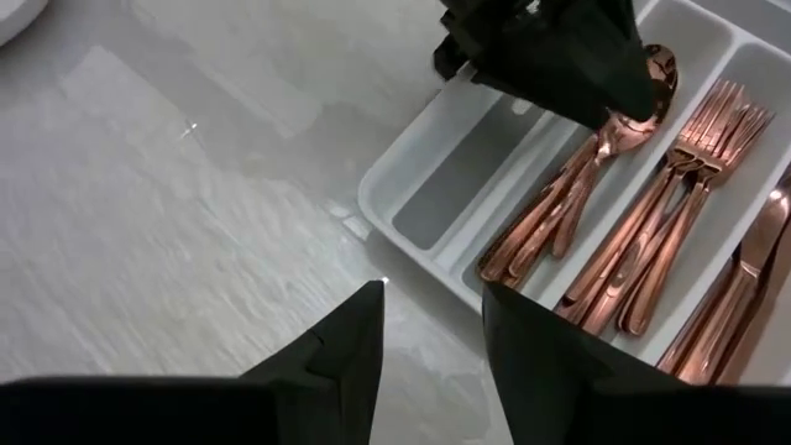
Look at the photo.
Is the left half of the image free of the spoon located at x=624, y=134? yes
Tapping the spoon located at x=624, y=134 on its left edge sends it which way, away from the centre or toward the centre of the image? away from the centre
